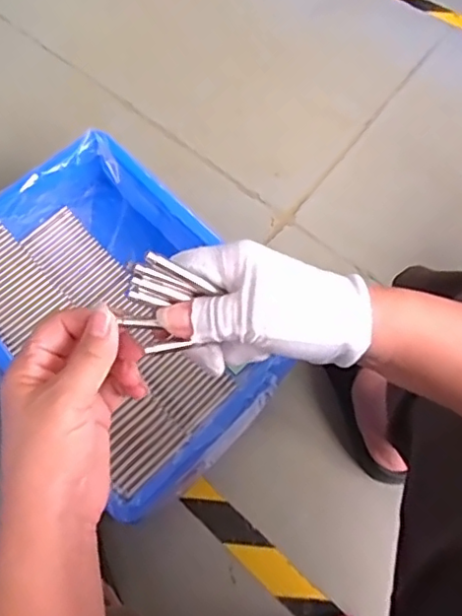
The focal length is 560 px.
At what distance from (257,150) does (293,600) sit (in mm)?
658

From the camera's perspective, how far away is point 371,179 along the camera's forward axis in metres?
1.050

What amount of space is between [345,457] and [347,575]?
0.135 m

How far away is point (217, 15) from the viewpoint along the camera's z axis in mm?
1396

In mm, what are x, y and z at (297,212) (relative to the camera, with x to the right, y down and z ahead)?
(117, -178, 1026)

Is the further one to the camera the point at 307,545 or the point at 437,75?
the point at 437,75

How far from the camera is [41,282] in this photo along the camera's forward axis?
0.718 m

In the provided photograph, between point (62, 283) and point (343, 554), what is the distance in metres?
0.506

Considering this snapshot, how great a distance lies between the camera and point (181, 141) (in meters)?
0.995

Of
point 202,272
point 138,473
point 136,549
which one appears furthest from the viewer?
point 136,549

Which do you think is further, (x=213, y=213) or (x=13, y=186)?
(x=213, y=213)

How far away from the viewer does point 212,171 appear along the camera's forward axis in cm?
99.7

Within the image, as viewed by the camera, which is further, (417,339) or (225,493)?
(225,493)

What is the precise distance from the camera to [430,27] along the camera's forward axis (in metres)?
1.158

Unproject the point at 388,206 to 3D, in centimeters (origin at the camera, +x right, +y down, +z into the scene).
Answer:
(27.6, -19.0, 104.5)

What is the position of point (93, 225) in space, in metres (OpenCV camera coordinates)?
(-0.205, -0.124, 0.808)

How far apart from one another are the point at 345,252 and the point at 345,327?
0.714m

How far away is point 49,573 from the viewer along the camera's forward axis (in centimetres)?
29.8

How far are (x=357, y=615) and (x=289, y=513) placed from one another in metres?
0.126

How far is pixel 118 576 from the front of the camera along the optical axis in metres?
0.780

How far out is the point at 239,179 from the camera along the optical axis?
3.262ft

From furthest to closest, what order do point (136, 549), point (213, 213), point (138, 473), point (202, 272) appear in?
point (213, 213) → point (136, 549) → point (138, 473) → point (202, 272)

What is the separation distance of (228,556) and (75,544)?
53.7 centimetres
